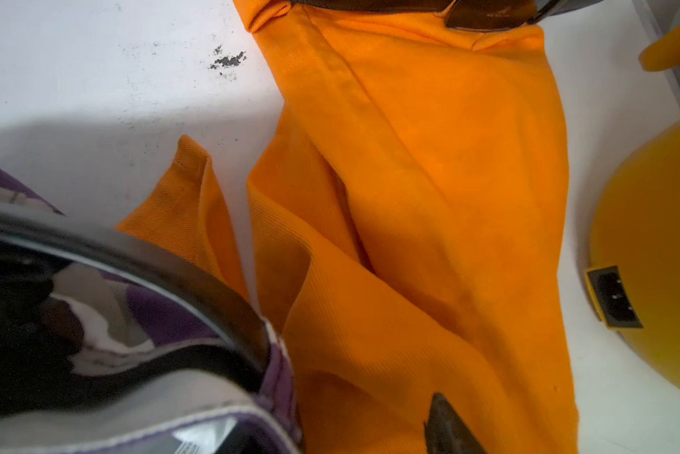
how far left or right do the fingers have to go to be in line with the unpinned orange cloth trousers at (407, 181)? Right by 3 cm.
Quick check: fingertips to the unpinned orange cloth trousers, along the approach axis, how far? ~9 cm.
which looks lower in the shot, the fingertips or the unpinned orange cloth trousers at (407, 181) The fingertips.
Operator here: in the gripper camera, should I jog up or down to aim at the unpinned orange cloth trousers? Up.
